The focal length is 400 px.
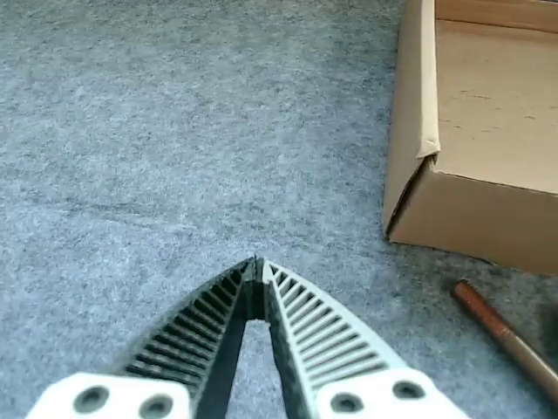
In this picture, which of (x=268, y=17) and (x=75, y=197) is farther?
(x=268, y=17)

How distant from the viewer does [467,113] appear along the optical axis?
21.6 centimetres

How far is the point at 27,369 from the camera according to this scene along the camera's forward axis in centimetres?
15.3

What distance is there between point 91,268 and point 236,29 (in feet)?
0.566

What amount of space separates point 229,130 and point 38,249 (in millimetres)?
107

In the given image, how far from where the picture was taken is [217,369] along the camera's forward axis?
0.090m

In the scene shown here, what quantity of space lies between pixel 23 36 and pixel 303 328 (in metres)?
0.265

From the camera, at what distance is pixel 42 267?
175 mm

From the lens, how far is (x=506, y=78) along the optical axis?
0.226m

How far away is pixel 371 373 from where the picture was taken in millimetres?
82

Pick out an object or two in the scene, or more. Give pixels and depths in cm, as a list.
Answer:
- lone bolt [501, 335]: 15.6 cm

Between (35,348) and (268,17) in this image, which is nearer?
(35,348)

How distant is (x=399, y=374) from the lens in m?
0.079

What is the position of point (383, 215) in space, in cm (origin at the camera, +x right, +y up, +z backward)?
(5.1, -0.5, -18.2)

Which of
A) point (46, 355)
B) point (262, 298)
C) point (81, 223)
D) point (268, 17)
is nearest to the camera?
point (262, 298)

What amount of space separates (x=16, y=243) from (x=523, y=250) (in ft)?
0.726

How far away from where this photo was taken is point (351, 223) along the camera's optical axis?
0.185 metres

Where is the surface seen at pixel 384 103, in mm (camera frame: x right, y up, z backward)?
(63, 57, -223)
